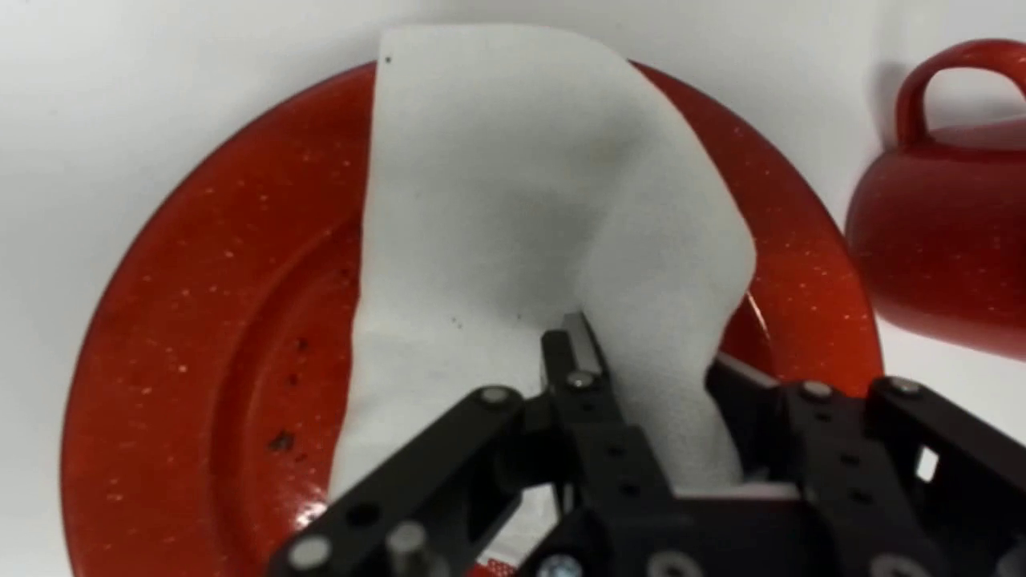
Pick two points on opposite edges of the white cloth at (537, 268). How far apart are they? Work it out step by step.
Actual span ≈ 10.6 cm
Endpoints: (363, 257), (747, 283)
Span in the image = √((747 - 363)² + (283 - 257)²) = 385 px
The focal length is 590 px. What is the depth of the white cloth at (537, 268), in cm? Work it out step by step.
Distance = focal length × actual span / span in the image = 590 × 10.6 / 385 = 16.2 cm
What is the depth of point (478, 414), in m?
0.114
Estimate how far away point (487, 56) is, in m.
0.156
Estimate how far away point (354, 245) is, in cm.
18.3
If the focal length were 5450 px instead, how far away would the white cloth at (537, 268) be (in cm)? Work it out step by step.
Distance = focal length × actual span / span in the image = 5450 × 10.6 / 385 = 150.1 cm
